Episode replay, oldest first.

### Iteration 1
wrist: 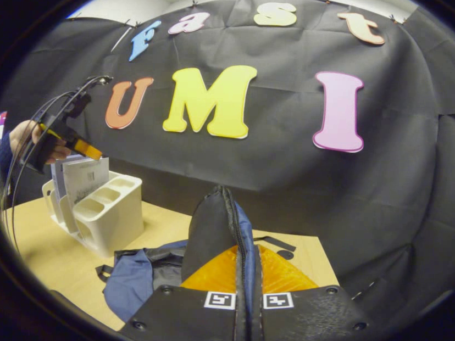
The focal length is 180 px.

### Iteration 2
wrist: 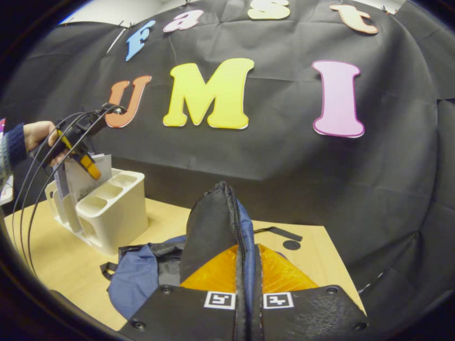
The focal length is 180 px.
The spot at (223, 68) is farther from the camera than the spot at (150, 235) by 8 centimetres.
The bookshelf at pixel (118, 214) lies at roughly 37 centimetres from the camera.
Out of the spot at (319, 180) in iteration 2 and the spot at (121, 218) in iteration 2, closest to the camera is the spot at (121, 218) in iteration 2.
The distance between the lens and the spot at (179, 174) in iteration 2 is 67 centimetres.
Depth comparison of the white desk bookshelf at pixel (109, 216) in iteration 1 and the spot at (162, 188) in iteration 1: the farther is the spot at (162, 188) in iteration 1.
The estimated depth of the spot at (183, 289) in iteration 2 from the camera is 7 centimetres.
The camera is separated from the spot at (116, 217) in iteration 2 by 36 centimetres.
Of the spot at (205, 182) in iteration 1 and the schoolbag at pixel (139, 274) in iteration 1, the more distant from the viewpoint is the spot at (205, 182) in iteration 1.
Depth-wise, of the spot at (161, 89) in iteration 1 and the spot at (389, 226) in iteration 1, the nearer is the spot at (389, 226) in iteration 1.
